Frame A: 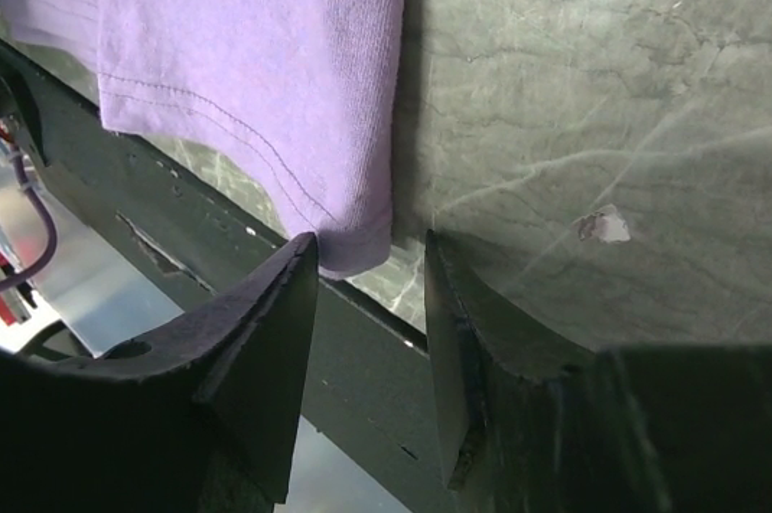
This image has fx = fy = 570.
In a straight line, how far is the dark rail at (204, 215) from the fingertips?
12.3 centimeters
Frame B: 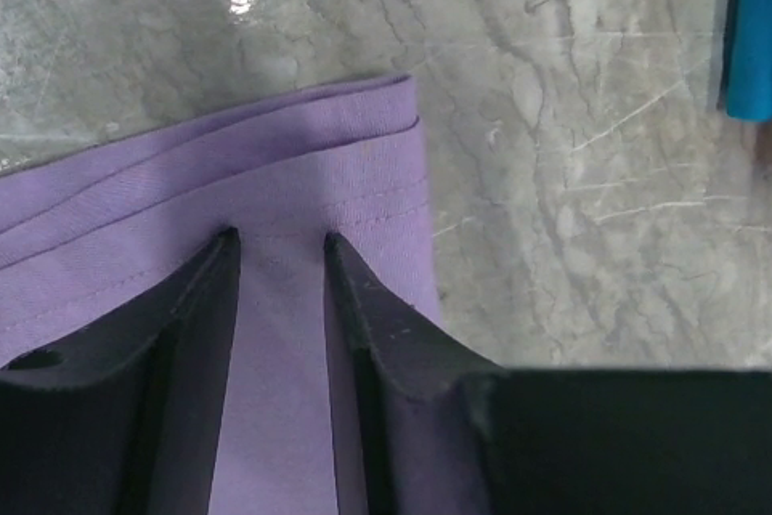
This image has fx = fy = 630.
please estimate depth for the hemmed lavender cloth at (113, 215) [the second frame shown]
14.5 centimeters
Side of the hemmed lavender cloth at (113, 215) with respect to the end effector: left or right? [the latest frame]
Left
